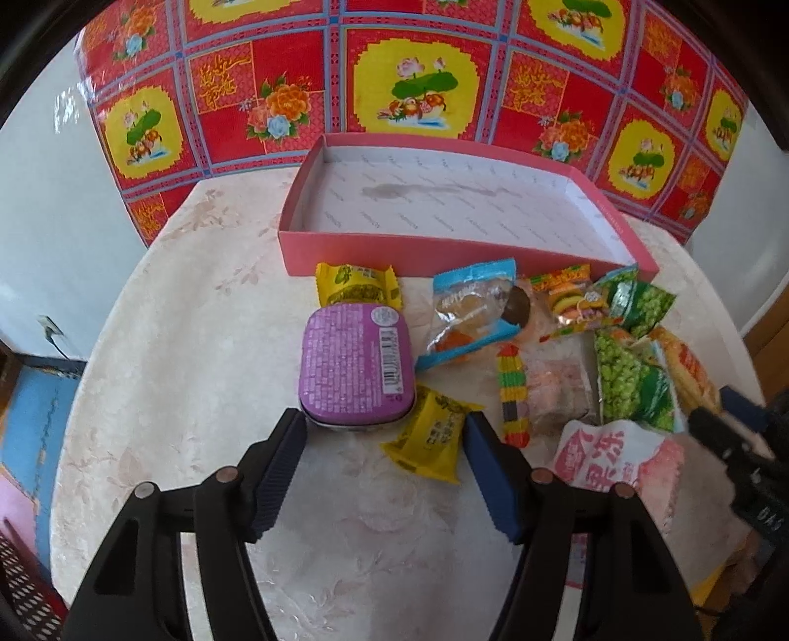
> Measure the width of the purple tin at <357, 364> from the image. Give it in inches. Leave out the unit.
1.8
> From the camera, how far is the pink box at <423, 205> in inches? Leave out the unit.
8.7
